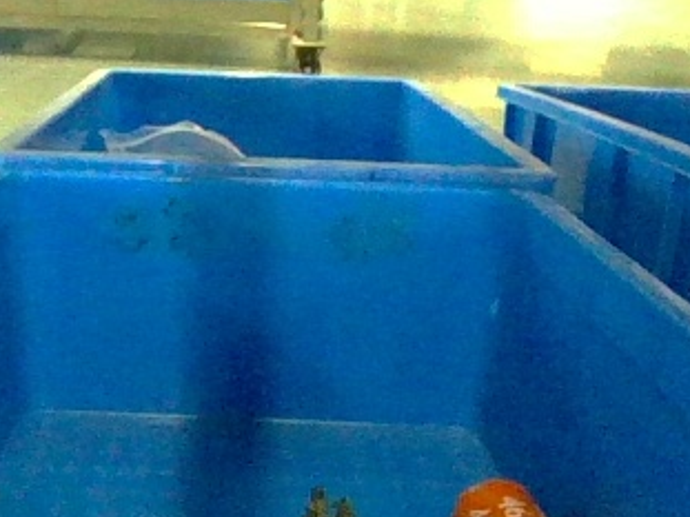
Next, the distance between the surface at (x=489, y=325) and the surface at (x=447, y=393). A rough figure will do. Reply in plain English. That's roughly 5 cm.
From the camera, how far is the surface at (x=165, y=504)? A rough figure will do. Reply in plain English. Somewhere near 47 cm.
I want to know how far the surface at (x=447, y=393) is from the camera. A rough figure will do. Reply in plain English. Looks like 57 cm.
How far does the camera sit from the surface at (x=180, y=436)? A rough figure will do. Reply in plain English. It's roughly 53 cm from the lens.
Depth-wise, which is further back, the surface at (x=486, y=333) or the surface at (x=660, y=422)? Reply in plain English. The surface at (x=486, y=333) is the more distant one.
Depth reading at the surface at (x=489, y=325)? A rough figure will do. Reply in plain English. 56 cm.
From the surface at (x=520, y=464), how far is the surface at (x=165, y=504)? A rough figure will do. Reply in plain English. About 19 cm.
